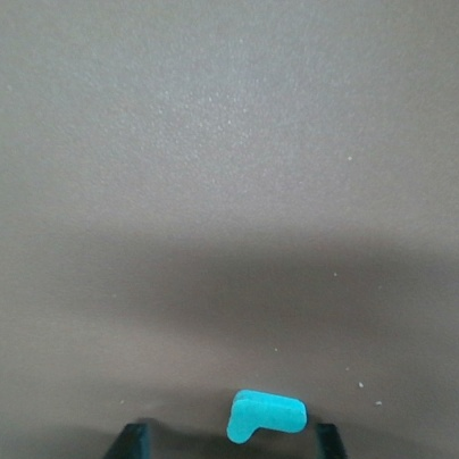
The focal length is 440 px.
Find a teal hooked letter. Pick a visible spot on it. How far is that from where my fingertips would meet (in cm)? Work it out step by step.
Where the fingertips would meet: pixel (230, 444), depth ≈ 16.4 cm
Teal hooked letter: pixel (266, 415), depth ≈ 14.9 cm
Forward = object depth - fingertip depth = 14.9 - 16.4 = -1.5 cm
Right of the fingertips ≈ 1.3 cm
Down from the fingertips ≈ -1.6 cm
Total distance = √(forward² + right² + down²) = √((-1.5)² + 1.3² + (-1.6)²) = 2.5 cm
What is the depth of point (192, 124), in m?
0.14
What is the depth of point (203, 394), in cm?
15.6
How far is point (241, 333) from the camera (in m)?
0.15
